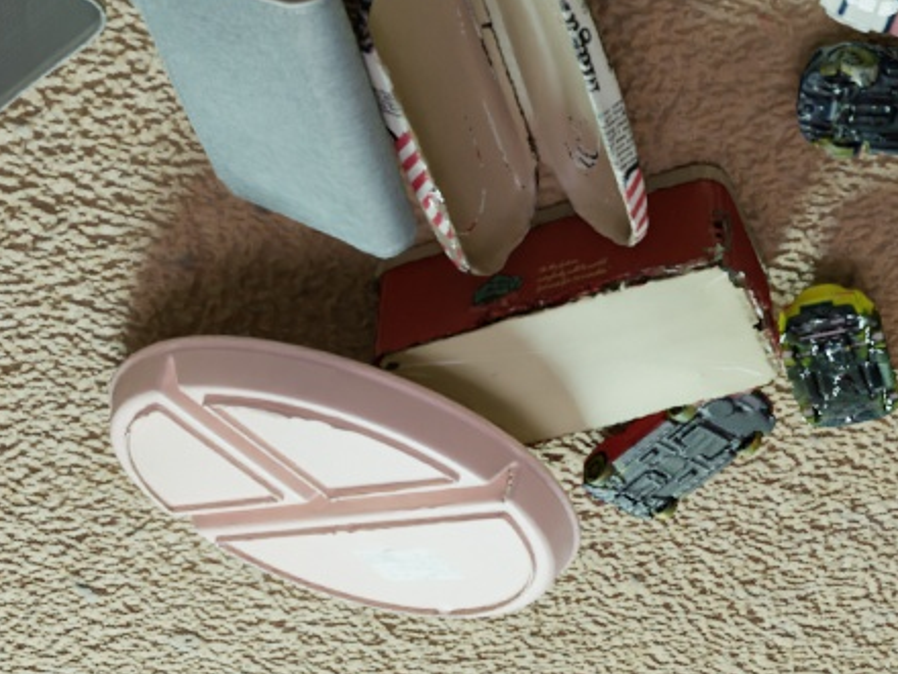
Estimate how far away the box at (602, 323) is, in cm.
81.5
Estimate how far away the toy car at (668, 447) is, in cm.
89.6
